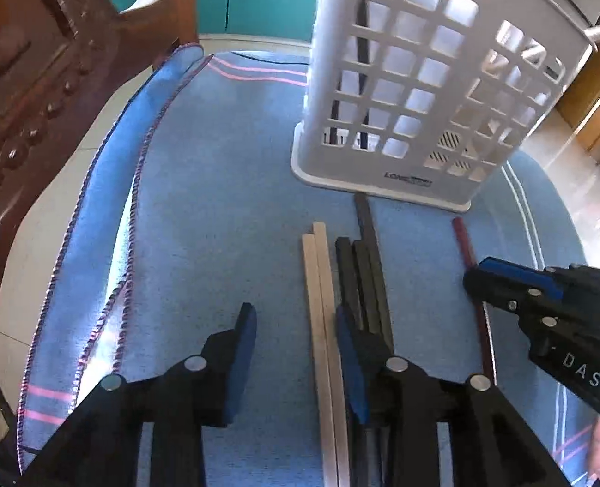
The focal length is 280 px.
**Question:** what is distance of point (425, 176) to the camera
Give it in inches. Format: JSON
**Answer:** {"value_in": 6.3}

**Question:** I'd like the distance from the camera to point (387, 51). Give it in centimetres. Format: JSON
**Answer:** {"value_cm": 9.4}

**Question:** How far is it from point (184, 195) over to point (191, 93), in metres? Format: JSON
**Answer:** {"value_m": 0.083}

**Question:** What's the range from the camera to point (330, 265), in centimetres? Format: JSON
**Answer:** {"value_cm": 14.4}

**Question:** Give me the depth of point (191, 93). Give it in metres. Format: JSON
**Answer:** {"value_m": 0.167}

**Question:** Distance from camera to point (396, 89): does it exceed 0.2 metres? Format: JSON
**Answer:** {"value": false}

